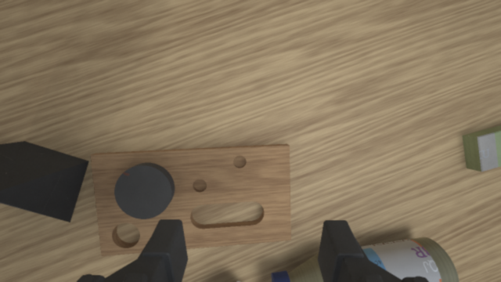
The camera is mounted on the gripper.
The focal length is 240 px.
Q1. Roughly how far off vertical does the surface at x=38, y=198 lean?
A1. around 0 degrees

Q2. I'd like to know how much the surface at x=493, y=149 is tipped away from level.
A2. around 0 degrees

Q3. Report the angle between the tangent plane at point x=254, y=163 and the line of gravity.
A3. around 90 degrees

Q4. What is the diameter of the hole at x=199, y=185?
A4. around 0.01 metres

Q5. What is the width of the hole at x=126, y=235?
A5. around 0.02 metres

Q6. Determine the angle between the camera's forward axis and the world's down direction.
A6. around 8 degrees

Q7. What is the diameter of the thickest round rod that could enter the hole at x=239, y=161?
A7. around 0.01 metres

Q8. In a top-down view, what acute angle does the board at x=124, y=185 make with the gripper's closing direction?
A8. around 2 degrees

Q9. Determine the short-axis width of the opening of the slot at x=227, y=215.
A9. around 0.02 metres

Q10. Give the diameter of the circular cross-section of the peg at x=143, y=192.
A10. around 0.04 metres

